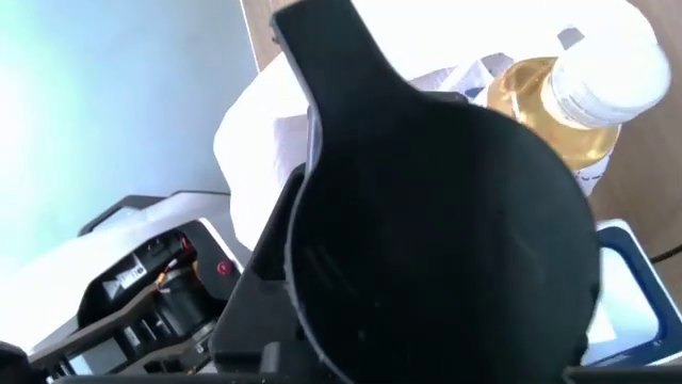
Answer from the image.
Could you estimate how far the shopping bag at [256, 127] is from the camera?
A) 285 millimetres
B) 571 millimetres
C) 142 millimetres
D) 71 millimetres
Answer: A
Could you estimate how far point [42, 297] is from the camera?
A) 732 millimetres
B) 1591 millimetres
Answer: A
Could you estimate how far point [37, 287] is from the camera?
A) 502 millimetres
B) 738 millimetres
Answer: B
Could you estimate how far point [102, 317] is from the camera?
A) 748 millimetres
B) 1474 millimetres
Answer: A
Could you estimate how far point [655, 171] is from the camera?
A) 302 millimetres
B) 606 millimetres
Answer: A
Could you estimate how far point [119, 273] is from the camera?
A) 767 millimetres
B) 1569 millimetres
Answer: A
